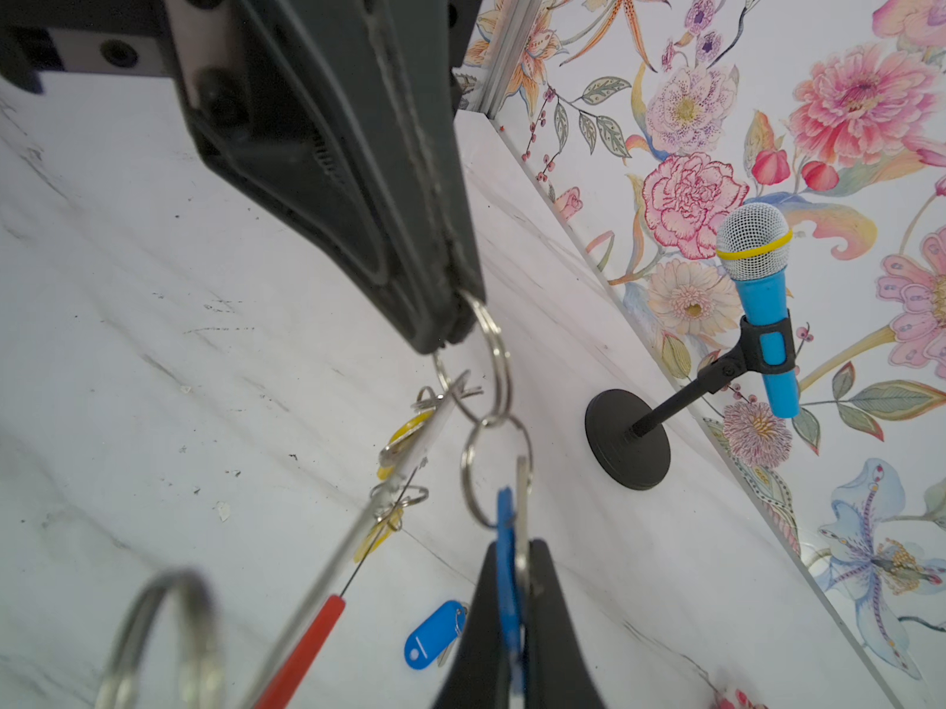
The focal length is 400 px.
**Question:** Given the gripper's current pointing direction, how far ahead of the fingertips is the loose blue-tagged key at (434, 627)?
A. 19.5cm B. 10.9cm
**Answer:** B. 10.9cm

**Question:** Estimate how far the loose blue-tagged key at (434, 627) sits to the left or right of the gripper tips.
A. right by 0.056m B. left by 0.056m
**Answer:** B. left by 0.056m

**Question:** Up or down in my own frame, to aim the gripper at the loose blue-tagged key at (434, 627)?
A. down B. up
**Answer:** A. down

